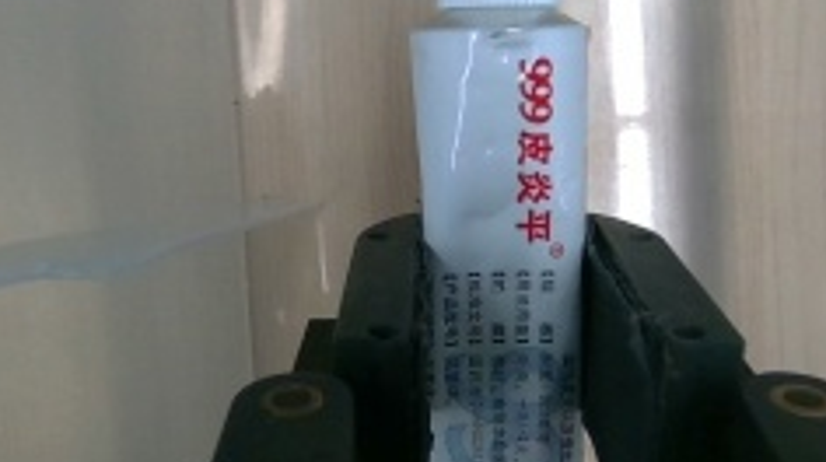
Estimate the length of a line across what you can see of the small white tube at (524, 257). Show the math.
Actual size: about 1.8 cm
Edges: (432, 257), (579, 257)
Apparent size = 579 - 432 = 147 px
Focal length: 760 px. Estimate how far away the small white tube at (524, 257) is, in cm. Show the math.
Depth = focal length * actual size / apparent size = 760 * 1.8 / 147 = 9.3 cm
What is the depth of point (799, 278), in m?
0.152
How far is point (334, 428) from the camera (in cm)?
6.8
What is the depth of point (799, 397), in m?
0.072
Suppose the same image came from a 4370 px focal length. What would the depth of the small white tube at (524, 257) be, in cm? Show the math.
Depth = focal length * actual size / apparent size = 4370 * 1.8 / 147 = 53.5 cm
